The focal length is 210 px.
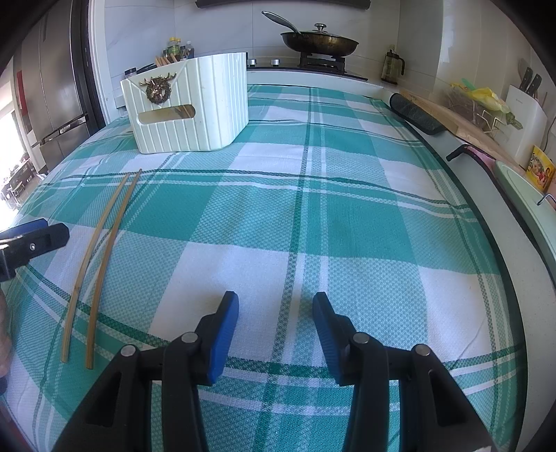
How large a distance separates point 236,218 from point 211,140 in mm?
133

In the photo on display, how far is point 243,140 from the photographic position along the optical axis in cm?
26.4

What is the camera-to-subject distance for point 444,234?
158mm

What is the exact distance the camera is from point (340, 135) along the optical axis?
0.283 m

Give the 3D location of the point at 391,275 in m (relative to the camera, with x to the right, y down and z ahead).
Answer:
(0.082, 0.025, 0.134)

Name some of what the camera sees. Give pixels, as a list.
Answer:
- lidded pan (320, 42)
- fridge (52, 104)
- knife block (526, 115)

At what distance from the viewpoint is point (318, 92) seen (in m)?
0.487

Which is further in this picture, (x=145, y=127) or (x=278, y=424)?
(x=145, y=127)

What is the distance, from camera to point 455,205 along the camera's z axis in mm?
184

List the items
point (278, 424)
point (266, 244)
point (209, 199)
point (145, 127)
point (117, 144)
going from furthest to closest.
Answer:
point (117, 144)
point (145, 127)
point (209, 199)
point (266, 244)
point (278, 424)

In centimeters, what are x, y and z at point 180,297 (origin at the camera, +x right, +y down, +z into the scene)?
(-6.0, 3.6, 12.4)

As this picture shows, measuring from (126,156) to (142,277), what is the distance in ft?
0.805

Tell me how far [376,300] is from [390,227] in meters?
0.072

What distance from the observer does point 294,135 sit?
27.5cm

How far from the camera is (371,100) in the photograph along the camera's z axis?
483 mm

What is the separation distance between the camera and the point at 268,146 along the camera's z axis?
0.251 meters

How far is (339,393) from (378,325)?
0.047m

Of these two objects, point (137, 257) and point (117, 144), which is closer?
point (137, 257)
